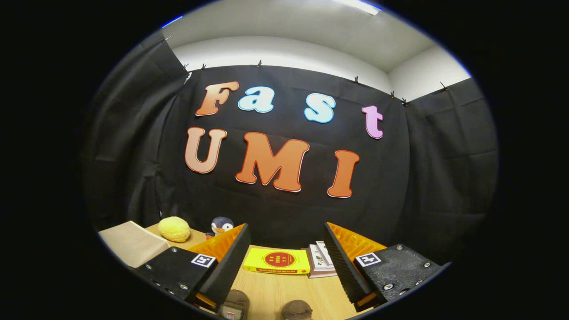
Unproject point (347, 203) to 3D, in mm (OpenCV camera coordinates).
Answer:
(369, 275, 844)

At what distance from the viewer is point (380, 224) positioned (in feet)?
2.735

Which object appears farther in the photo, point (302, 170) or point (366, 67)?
point (366, 67)

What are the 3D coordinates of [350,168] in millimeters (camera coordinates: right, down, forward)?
(383, 16, 859)

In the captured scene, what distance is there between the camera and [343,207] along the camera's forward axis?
840mm

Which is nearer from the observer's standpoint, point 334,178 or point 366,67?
point 334,178

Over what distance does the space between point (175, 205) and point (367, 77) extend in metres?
2.112

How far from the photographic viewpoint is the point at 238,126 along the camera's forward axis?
866mm

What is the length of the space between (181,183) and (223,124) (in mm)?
596

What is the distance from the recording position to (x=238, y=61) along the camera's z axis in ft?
3.115

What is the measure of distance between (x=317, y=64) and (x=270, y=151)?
0.991 metres

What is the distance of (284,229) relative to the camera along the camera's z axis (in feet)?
2.686

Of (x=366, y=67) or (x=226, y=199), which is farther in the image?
(x=366, y=67)

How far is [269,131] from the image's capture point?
860 millimetres

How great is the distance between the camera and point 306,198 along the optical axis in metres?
0.837

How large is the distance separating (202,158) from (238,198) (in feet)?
1.301

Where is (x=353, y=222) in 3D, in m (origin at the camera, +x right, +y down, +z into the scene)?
(0.424, 0.428, 0.832)

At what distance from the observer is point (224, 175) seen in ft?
2.779

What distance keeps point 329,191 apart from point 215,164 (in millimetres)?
737

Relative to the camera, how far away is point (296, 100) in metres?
0.882

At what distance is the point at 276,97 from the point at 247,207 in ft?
2.750
